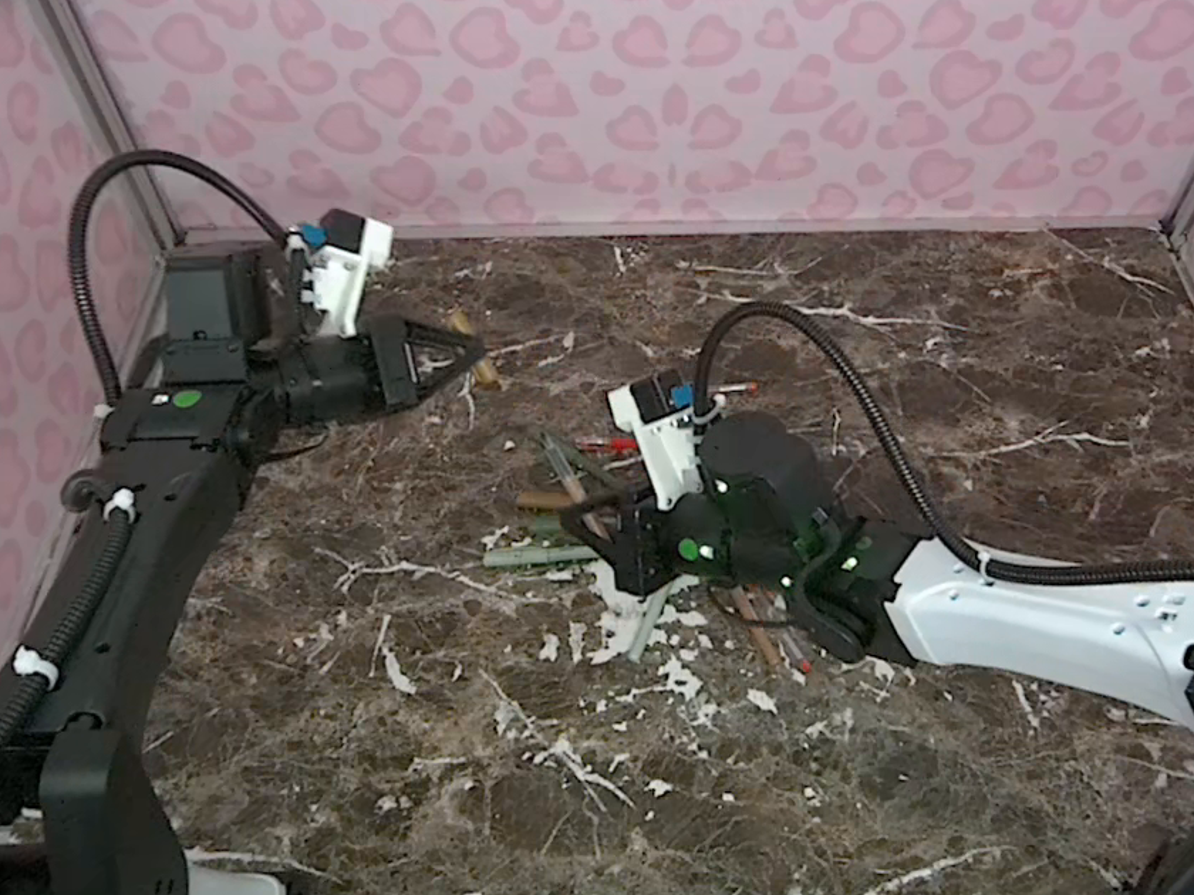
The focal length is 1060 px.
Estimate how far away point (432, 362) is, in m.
1.119
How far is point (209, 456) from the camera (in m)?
0.568
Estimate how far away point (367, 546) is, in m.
0.983
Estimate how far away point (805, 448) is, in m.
0.646
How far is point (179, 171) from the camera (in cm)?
69.9
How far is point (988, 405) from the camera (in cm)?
107.8
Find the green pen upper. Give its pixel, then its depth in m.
(631, 489), 0.754 m
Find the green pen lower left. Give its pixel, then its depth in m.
(523, 554), 0.963 m
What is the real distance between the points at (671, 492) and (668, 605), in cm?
23.7
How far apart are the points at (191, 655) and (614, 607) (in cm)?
36.7
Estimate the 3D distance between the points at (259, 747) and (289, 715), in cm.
3.3
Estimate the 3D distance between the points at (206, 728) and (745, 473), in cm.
53.7
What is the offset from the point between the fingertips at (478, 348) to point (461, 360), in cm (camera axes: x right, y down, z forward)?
-1.0, 0.8, -2.1
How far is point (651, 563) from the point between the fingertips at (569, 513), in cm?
10.5
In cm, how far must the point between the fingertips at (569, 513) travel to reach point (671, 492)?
10.9
